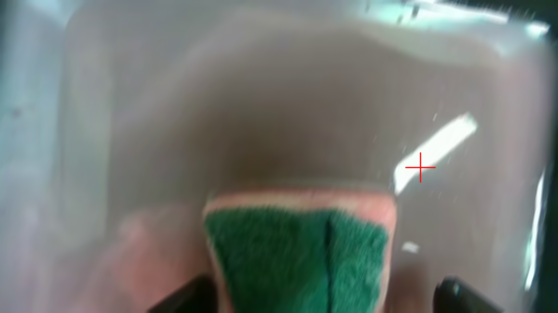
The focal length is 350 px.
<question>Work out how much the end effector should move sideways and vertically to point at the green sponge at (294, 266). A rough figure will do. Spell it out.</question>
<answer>left by six millimetres, up by twenty millimetres</answer>
